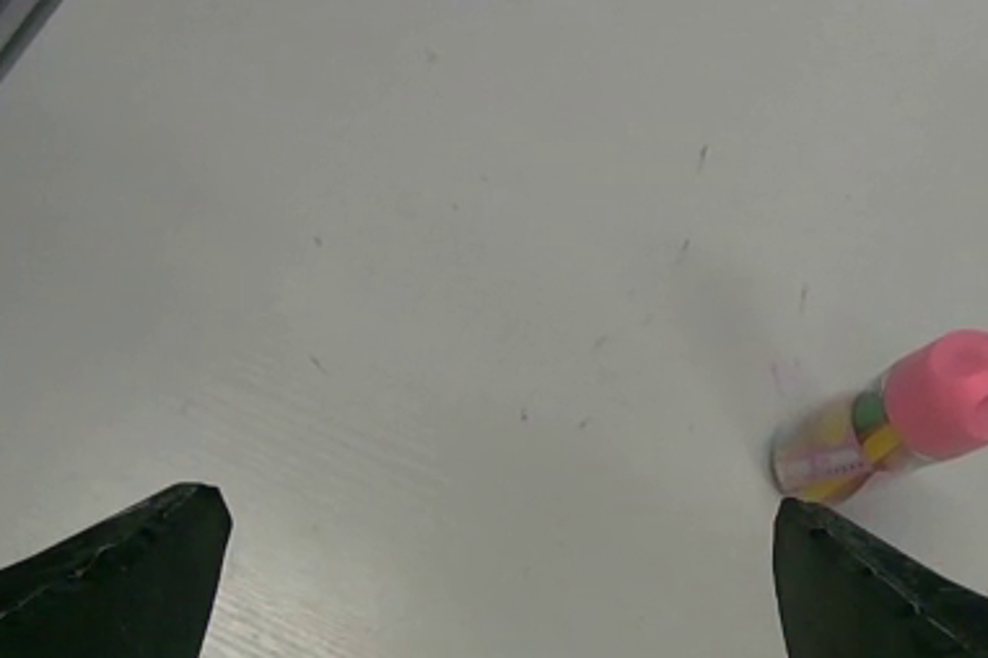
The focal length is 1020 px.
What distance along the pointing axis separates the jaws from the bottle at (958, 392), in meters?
0.140m
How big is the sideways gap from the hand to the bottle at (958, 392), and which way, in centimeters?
right: 14.8cm
